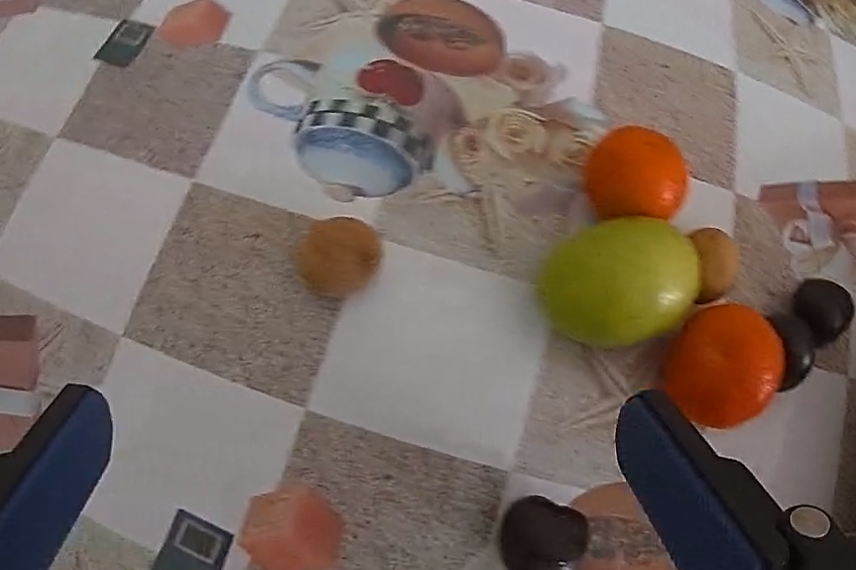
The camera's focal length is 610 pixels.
Robot gripper fingers open to 2 inches: is the small round brown fruit at <339, 253> narrow enough to fit between them? True or false?
true
quick one: does the small round brown fruit at <339, 253> move right or left to get to the orange fruit at <725, 360>?
right
To bring the small round brown fruit at <339, 253> over to the orange fruit at <725, 360>, does the robot need to move it down or up in the image?
down
